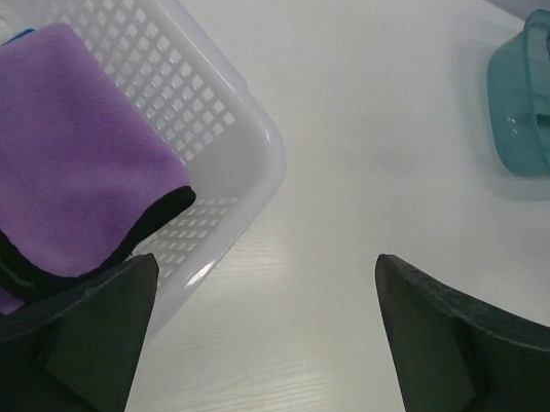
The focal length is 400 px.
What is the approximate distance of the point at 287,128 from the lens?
404mm

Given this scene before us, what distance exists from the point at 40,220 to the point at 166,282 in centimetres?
9.1

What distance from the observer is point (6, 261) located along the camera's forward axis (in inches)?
9.09

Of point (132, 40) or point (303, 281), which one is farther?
point (303, 281)

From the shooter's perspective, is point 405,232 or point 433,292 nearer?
point 433,292

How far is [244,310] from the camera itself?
1.118 ft

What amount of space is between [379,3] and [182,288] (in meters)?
0.470

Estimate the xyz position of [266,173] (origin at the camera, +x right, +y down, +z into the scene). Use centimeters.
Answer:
(-0.5, -2.1, 25.8)

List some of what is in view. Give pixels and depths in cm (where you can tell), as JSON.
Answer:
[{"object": "purple towel", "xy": [53, 150], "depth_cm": 24.6}, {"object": "blue towel", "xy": [25, 33]}]

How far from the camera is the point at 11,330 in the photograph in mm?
79

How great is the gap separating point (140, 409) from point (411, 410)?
0.238 metres

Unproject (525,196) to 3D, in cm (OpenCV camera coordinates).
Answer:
(38.8, -1.4, 61.0)

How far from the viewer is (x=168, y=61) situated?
26.5 cm

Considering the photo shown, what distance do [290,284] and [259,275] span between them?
3.3 centimetres

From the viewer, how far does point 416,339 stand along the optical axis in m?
0.106

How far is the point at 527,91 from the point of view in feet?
1.695

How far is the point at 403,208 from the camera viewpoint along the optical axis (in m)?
0.467

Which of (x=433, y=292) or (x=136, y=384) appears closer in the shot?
(x=433, y=292)
